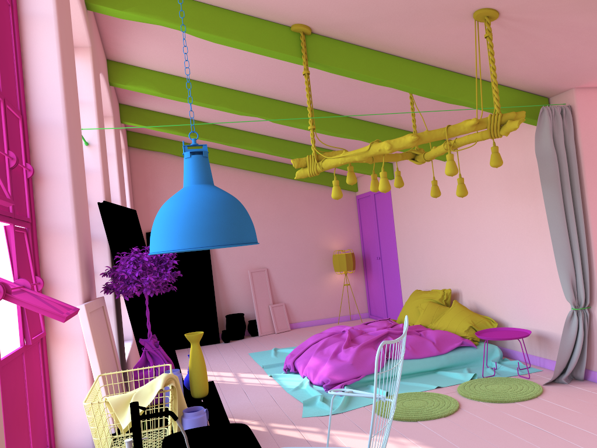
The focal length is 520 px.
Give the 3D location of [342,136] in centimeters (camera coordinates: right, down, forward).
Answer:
(60, -127, 699)

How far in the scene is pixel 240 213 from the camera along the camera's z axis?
2392 mm

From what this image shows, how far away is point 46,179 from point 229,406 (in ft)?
12.0

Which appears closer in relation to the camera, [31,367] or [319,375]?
[31,367]

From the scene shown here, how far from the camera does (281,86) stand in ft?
20.5

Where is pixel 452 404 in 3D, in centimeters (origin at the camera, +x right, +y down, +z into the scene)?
(145, 164, 486)

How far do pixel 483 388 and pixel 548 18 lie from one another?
11.4 ft

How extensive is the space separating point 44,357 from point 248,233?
4.19 feet

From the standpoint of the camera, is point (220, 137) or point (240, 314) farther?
point (240, 314)

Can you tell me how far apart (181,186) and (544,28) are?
728 centimetres

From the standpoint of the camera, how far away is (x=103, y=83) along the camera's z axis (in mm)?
5835

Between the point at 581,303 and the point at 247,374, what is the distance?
413 cm

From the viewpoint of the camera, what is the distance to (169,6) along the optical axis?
4.46 meters

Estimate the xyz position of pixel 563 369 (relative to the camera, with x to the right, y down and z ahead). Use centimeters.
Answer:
(268, 141, 523)

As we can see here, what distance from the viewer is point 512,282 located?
20.6 ft

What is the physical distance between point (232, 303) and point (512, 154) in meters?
6.03

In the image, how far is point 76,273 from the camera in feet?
9.09

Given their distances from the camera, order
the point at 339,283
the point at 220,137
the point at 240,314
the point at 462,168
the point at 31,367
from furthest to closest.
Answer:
the point at 339,283 → the point at 240,314 → the point at 220,137 → the point at 462,168 → the point at 31,367

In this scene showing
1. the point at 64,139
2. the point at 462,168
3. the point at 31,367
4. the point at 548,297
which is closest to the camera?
the point at 31,367

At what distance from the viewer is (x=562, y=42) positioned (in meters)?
4.29

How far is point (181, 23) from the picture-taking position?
4.48 meters

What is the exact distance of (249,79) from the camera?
20.2ft

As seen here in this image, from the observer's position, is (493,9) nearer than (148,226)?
Yes
